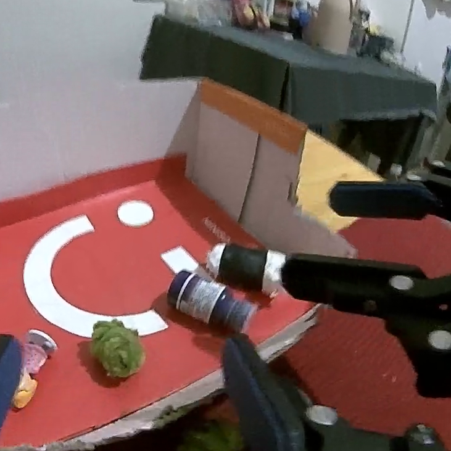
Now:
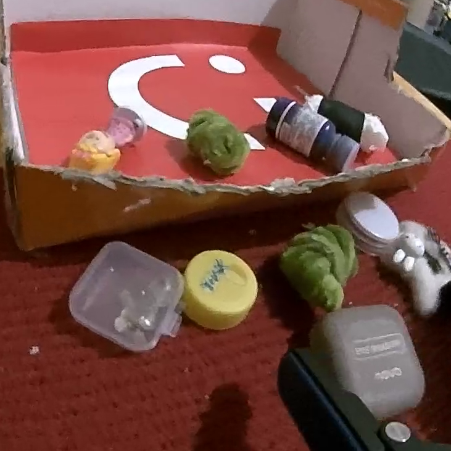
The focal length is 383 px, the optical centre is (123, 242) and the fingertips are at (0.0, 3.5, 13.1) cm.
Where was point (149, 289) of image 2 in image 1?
out of view
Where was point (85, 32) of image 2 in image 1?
out of view
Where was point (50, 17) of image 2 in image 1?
out of view
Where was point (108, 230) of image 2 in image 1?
out of view
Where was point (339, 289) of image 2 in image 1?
out of view
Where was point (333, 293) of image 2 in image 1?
out of view
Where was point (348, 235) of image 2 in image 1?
[230, 427]
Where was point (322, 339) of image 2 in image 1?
out of view
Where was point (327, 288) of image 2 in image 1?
out of view
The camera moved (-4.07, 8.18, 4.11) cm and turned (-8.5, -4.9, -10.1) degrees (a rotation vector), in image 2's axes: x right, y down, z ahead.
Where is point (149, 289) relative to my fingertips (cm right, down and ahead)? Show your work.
Same point in image 1: out of view, so can't triangulate
Depth: about 13.7 cm
Right of the camera = (x - centre x) * depth / focal length = (149 - 123) * 13.7 / 383 = 0.9 cm
Down from the camera = (y - centre y) * depth / focal length = (289 - 242) * 13.7 / 383 = 1.7 cm
Offset = (right, down, depth) - fingertips = (0.9, 1.7, 13.7) - (0.0, 3.5, 13.1) = (0.9, -1.8, 0.6) cm
Between the fingers? maybe
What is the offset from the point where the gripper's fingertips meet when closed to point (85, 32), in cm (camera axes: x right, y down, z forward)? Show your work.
Same point in image 1: out of view, so can't triangulate
Depth: about 27.5 cm
Right of the camera: about -3.0 cm
Down from the camera: about -17.0 cm
Offset = (right, down, depth) - fingertips = (-3.0, -17.0, 27.5) - (0.0, 3.5, 13.1) = (-3.0, -20.5, 14.4) cm
Between the fingers? no
